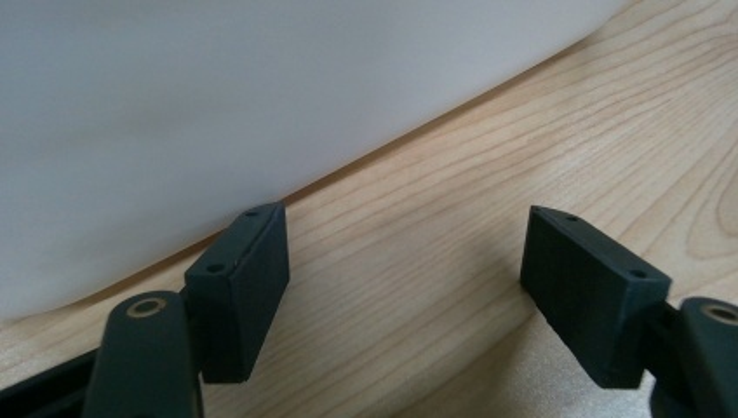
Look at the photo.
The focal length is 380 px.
pixel x=282, y=46 z distance from camera: 7 centimetres
straight-line distance pixel x=347, y=107 to pixel x=261, y=129: 2 centimetres
depth reading for pixel x=347, y=107: 9 centimetres
depth reading for pixel x=444, y=82: 11 centimetres
camera-to-pixel x=681, y=220 distance: 12 centimetres
pixel x=496, y=350 distance to camera: 10 centimetres
distance from camera to pixel x=261, y=129: 8 centimetres
